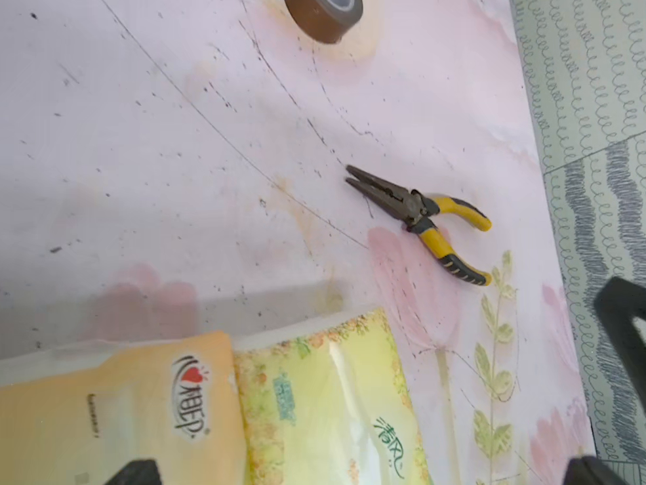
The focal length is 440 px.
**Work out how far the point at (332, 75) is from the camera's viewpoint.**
337 mm

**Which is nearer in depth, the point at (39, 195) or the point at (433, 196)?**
the point at (39, 195)

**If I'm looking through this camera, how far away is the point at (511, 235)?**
444 mm

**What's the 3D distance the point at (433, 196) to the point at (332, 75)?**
128 mm

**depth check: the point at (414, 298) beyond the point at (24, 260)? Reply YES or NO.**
YES

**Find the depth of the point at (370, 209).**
327 mm

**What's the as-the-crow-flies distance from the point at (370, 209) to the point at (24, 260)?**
209 mm

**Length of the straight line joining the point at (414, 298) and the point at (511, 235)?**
177 mm

